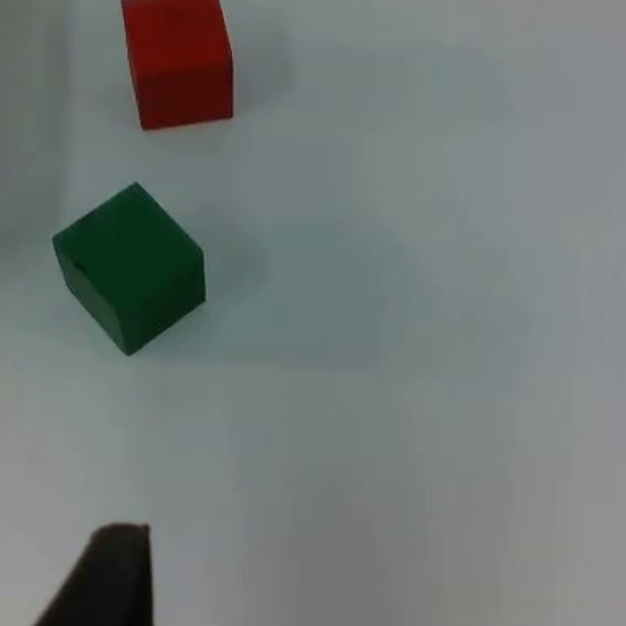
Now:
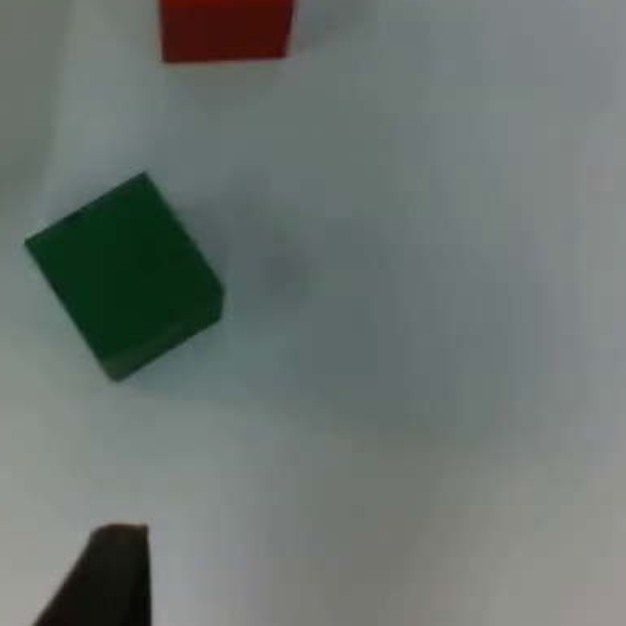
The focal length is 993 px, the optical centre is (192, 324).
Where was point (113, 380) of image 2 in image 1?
[128, 354]
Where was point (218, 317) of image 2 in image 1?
[203, 292]
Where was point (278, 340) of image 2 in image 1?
[254, 310]
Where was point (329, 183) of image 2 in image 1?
[278, 198]
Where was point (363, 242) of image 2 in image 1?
[310, 235]
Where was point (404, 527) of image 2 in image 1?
[370, 433]
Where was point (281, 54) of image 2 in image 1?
[230, 115]
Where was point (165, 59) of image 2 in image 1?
[144, 127]
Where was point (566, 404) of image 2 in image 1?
[482, 330]
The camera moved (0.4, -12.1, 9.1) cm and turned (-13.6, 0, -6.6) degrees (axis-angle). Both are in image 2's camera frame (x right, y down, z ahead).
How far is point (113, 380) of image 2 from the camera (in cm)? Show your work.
Same point in image 1: (128, 354)
Lens distortion: small
Without the rotation = (128, 354) rotated by (13.6, 0, 6.6) degrees = (137, 108)
Disparity in y = 108 - 380 = -272 px
Pixels from centre = 108 - 324 = -216 px
Depth = (focal length * move down - pixels from centre * move ahead) / disparity = (993 * (-12.1) - (-216) * 9.1) / (-272) = (-12015.3 - (-1965.6)) / (-272) = -10049.7 / (-272) = 36.9 cm
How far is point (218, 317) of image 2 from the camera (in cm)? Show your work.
Same point in image 1: (203, 292)
Lens distortion: small
Without the rotation = (203, 292) rotated by (13.6, 0, 6.6) degrees = (221, 52)
Disparity in y = 52 - 317 = -265 px
Pixels from centre = 52 - 324 = -272 px
Depth = (focal length * move down - pixels from centre * move ahead) / disparity = (993 * (-12.1) - (-272) * 9.1) / (-265) = (-12015.3 - (-2475.2)) / (-265) = -9540.1 / (-265) = 36.0 cm
